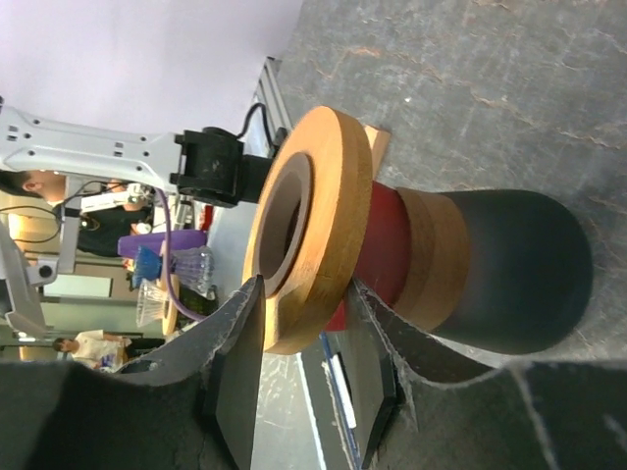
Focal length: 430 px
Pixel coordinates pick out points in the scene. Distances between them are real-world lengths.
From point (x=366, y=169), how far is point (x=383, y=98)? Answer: around 0.281 m
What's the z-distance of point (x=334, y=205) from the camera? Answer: around 0.130 m
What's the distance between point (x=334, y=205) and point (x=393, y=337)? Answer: around 0.052 m
